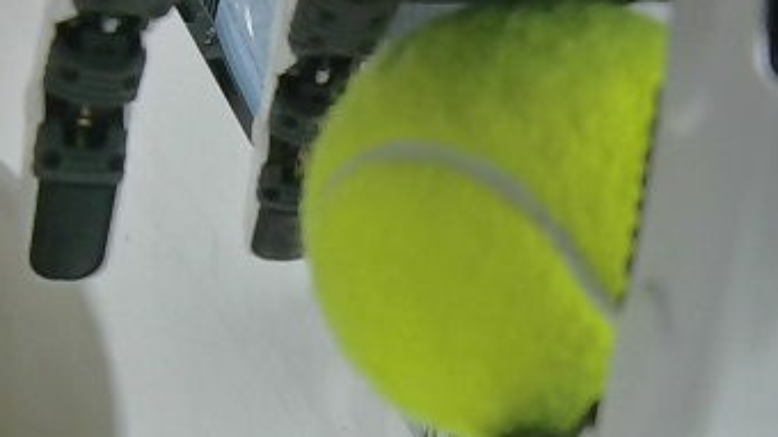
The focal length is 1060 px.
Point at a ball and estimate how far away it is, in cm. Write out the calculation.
Position in the image: (470, 234)
Edge pixels: (434, 427), (504, 3)
Apparent size = √((504 - 434)² + (427 - 3)²) = 430 px
Real size ≈ 4.8 cm
Depth = focal length · real size / apparent size = 1060 · 4.8 / 430 = 11.8 cm
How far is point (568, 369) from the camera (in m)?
0.11
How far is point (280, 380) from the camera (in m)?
0.58
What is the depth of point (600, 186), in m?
0.10
